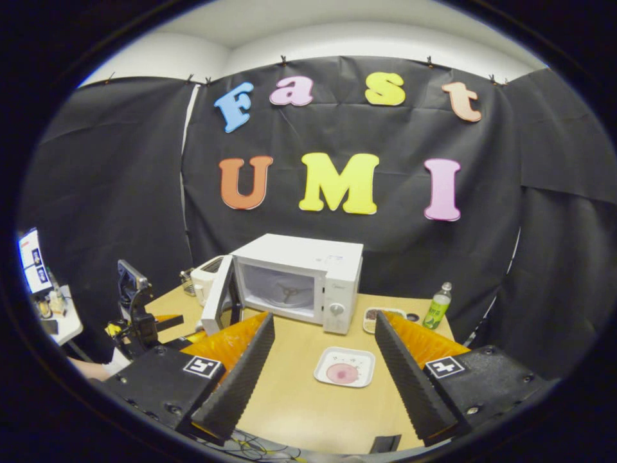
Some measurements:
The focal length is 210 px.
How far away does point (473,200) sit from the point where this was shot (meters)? 0.690 m
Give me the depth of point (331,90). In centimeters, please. 78.7 cm
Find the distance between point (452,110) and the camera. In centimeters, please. 61.8 cm
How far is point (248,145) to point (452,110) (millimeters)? 1052 mm
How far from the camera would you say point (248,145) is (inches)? 37.8 in
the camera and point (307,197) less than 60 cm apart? Nope
